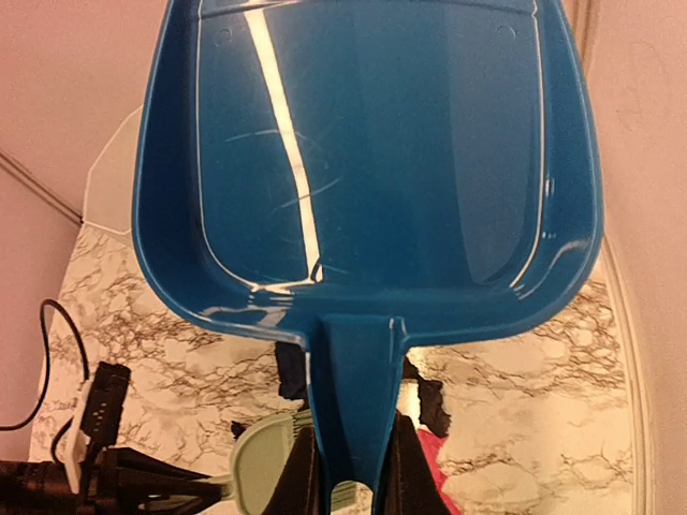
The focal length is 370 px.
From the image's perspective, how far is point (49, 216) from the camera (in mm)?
801

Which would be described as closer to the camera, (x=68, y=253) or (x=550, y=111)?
(x=550, y=111)

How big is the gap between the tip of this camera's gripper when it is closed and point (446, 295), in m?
0.050

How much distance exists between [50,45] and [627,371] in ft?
3.233

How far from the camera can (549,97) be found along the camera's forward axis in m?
0.091

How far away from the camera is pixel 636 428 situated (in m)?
0.306

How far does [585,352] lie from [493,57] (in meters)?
0.421

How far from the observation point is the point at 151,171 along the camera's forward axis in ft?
0.288

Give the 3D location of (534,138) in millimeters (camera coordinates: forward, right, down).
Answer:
(95, 59, -34)

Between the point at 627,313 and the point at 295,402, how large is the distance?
0.455 m

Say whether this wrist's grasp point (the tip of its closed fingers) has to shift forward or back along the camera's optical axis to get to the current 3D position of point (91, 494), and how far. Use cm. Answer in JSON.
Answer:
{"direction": "forward", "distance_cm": 7.5}

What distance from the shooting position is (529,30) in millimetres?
92

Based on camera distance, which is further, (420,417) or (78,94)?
(78,94)

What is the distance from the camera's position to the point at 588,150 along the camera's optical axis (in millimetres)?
73

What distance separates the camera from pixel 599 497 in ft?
0.941

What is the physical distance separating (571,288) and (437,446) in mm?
386

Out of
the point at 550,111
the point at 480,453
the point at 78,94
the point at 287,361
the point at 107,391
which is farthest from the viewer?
the point at 78,94

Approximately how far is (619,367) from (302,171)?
1.525 feet

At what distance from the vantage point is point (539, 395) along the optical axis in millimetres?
372

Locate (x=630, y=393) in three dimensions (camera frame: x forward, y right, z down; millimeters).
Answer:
(328, 359, 168)

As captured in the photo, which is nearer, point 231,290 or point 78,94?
point 231,290

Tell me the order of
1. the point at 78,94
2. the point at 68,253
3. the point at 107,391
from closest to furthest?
1. the point at 107,391
2. the point at 78,94
3. the point at 68,253

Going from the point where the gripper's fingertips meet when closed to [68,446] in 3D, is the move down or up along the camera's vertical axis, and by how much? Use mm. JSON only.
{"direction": "down", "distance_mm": 73}

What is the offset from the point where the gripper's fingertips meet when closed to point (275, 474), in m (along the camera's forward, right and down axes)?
(0.163, -0.048, 0.122)

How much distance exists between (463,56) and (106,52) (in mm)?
617

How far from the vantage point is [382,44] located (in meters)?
0.097

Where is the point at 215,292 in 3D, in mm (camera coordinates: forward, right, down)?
(95, -32, 10)
